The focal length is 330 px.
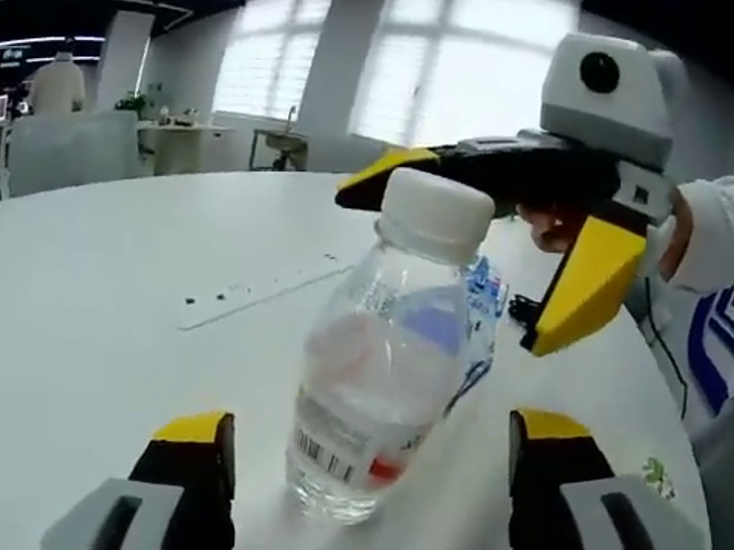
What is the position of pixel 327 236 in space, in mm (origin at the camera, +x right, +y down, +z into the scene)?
(-69, -67, 557)

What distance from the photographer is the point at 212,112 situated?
3.69 meters

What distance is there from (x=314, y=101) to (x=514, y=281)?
2.96 m

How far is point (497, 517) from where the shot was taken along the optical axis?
15.6cm

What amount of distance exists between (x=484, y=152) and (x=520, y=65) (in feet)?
8.54

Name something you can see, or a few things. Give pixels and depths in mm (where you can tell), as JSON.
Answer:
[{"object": "white cap", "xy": [435, 212], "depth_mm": 81}, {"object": "white table", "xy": [57, 354]}, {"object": "long white strip", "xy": [256, 290], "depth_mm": 344}, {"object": "clear plastic bottle", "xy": [386, 369]}]

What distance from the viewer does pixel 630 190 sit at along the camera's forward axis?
112mm

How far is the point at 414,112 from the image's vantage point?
7.986 ft

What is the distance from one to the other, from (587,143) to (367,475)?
0.19m

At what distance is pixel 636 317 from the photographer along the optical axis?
4.847ft

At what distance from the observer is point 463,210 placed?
8.1cm

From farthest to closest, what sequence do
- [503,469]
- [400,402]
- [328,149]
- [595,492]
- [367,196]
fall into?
1. [328,149]
2. [503,469]
3. [367,196]
4. [400,402]
5. [595,492]

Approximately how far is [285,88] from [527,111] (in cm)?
248.2

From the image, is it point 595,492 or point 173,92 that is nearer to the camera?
point 595,492

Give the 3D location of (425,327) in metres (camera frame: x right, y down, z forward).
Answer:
(0.016, 0.014, 0.088)

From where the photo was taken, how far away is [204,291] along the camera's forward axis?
12.30 inches

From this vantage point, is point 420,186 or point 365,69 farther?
point 365,69

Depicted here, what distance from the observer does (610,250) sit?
80mm
